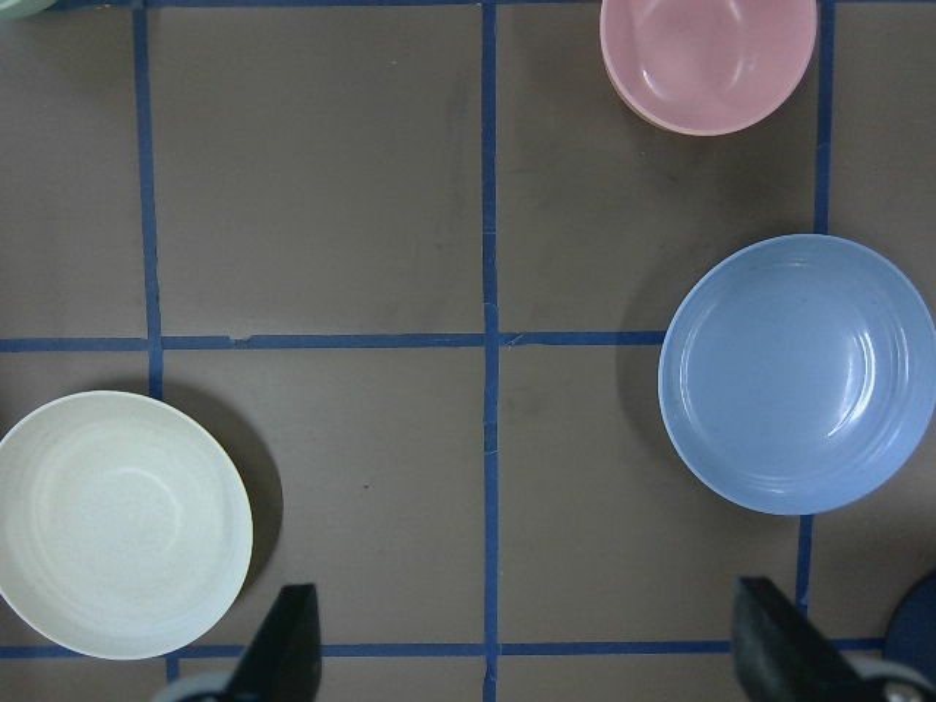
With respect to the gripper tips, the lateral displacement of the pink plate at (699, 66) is 0.146 m right.
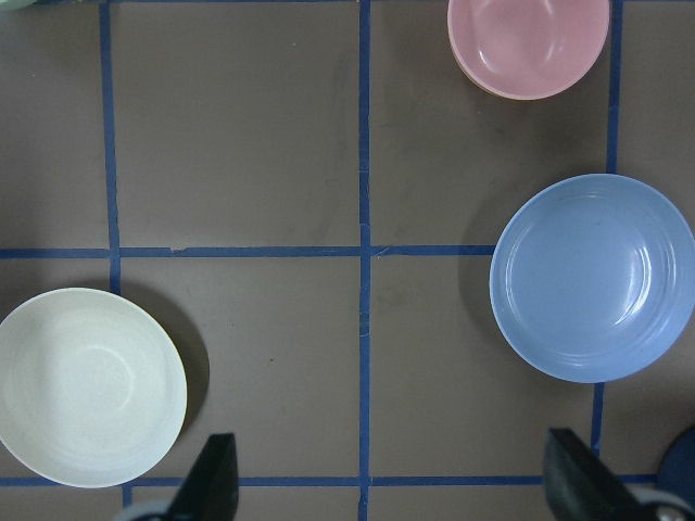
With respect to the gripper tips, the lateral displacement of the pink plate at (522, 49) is 0.148 m right.
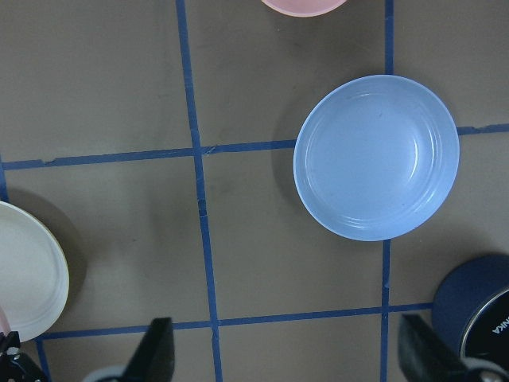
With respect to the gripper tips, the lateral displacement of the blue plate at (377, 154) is 0.138 m right.
